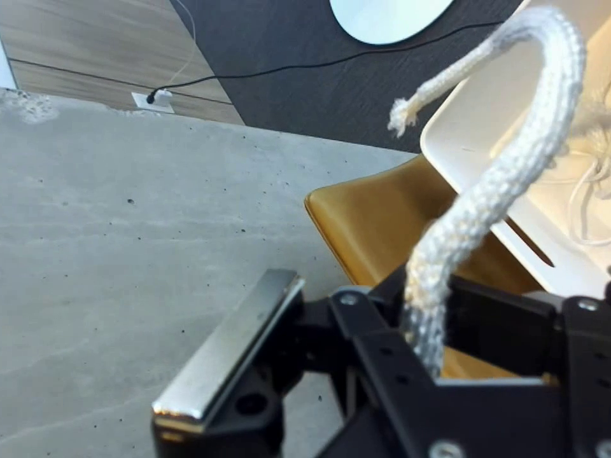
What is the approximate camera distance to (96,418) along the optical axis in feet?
1.309

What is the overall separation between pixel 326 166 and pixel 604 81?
0.470 meters

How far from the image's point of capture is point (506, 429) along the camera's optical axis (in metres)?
0.080

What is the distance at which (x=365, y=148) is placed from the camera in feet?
3.339

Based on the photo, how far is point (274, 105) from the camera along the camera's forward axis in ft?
6.479

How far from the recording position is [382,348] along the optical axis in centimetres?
9.8

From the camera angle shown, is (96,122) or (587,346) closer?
(587,346)

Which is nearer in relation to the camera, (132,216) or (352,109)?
(132,216)

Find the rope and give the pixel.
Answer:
[504,181]

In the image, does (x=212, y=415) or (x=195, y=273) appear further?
(x=195, y=273)

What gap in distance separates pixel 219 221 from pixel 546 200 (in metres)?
0.421

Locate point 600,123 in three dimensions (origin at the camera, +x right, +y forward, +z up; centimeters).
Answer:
(34.2, 52.1, 12.2)

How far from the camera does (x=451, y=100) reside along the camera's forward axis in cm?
47.9

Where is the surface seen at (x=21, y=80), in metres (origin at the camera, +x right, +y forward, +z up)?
(-0.895, 1.548, 0.472)

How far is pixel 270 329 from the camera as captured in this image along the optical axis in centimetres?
11.4

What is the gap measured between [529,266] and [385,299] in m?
0.369

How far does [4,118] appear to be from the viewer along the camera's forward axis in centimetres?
56.3

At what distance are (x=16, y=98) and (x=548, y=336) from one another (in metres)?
0.658
